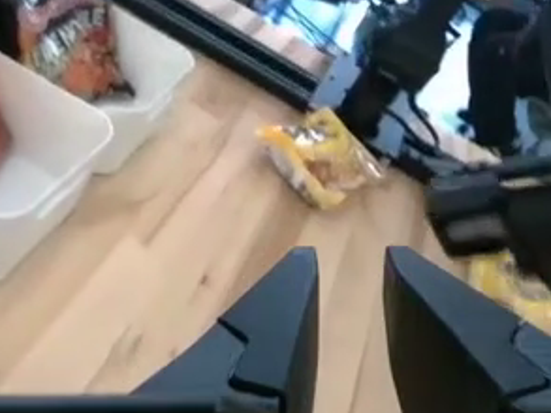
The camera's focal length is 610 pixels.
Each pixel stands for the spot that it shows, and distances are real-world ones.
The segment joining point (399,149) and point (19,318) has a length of 50.9 centimetres.
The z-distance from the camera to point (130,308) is 45.4 centimetres.
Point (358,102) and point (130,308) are 42.0 centimetres apart.
